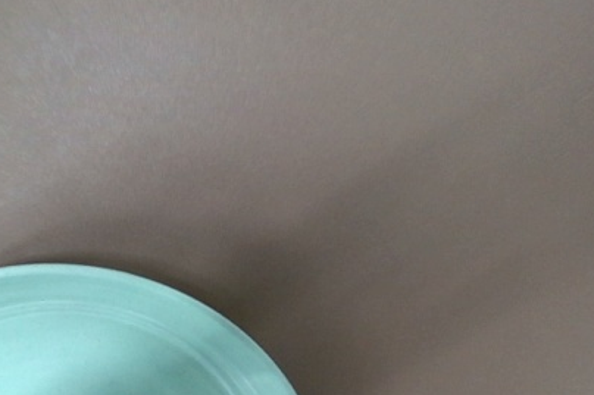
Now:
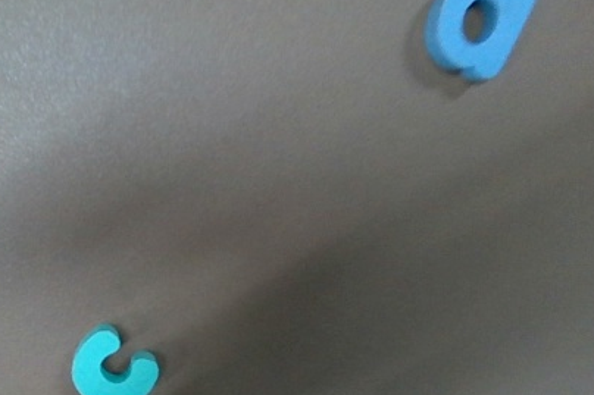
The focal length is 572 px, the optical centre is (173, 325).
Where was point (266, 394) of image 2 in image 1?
out of view
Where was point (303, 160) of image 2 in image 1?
out of view
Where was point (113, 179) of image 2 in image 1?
out of view
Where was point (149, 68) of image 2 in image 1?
out of view
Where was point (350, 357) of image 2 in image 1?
out of view
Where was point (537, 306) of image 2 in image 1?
out of view
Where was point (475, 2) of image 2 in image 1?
out of view
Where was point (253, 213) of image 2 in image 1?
out of view
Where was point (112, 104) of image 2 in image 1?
out of view
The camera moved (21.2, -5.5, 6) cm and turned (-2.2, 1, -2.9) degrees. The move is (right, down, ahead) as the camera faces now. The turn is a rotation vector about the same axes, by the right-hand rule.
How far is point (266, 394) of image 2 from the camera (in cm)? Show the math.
In image 1: out of view, so can't triangulate
Depth ≈ 18.1 cm
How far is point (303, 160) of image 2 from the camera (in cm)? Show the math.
In image 1: out of view, so can't triangulate
Depth ≈ 16.2 cm
